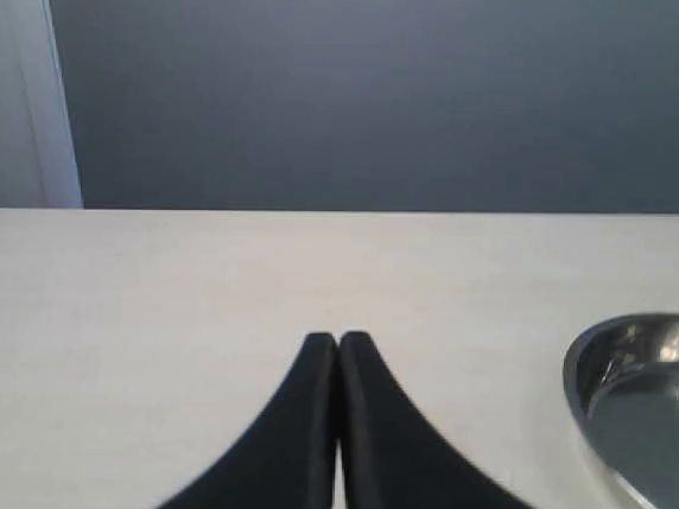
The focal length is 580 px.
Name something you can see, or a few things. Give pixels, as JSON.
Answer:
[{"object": "steel dish", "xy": [647, 409]}, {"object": "light vertical strip", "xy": [54, 81]}]

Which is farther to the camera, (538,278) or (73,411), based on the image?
(538,278)

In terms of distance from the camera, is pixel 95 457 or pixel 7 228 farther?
pixel 7 228

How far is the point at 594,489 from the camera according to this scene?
0.365 metres

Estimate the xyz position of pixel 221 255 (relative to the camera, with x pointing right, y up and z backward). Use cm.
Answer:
(-12.3, -0.1, -60.9)

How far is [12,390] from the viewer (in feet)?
1.369

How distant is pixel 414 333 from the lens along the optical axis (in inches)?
19.63

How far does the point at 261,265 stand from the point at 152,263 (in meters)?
0.109

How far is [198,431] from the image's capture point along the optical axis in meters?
0.391

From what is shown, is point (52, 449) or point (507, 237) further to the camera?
point (507, 237)

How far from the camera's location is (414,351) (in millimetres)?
477

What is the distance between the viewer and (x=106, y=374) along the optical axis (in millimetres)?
437

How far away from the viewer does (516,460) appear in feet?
1.252

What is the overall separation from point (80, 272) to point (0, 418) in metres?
0.198

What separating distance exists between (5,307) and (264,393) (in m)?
0.255

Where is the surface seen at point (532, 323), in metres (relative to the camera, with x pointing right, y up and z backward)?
(0.168, -0.060, -0.520)

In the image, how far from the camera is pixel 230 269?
23.00 inches

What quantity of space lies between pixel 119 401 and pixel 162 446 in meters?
0.056
